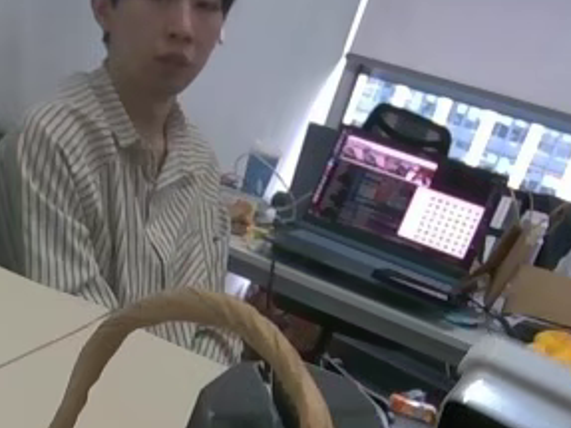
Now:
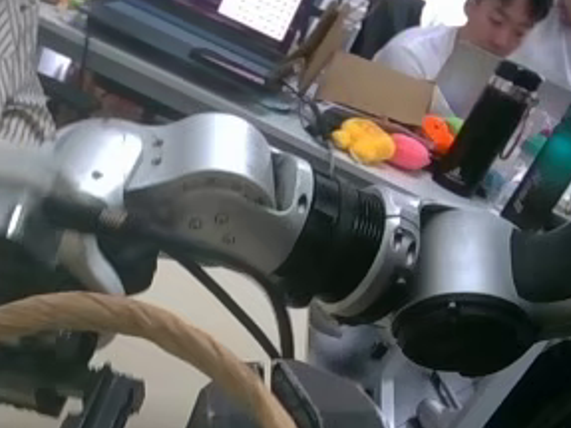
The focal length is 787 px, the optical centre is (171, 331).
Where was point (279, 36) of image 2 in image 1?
[460, 254]
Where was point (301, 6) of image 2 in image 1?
[480, 226]
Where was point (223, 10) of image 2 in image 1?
[402, 233]
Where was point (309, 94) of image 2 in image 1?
[496, 308]
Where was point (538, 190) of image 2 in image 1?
out of view
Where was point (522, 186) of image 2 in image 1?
out of view
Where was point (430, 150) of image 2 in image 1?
out of view
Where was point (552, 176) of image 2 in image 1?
out of view
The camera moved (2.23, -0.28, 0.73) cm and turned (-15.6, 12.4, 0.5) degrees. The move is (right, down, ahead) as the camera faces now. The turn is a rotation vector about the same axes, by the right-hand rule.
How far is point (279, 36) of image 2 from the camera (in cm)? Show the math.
Match in image 1: (460, 254)
Lens distortion: small
With the camera's turn undone = (460, 254) rotated by (15.6, -12.4, -0.5) degrees = (288, 34)
Parallax in x = 288 - 279 = 9 px, too small to triangulate
Depth: about 143.4 cm
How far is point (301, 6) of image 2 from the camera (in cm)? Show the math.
Match in image 1: (480, 226)
Lens distortion: small
With the camera's turn undone = (480, 226) rotated by (15.6, -12.4, -0.5) degrees = (309, 5)
Parallax in x = 309 - 301 = 8 px, too small to triangulate
Depth: about 141.4 cm
